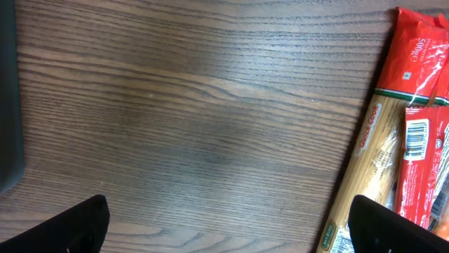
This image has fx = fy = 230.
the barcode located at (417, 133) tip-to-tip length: 33 millimetres
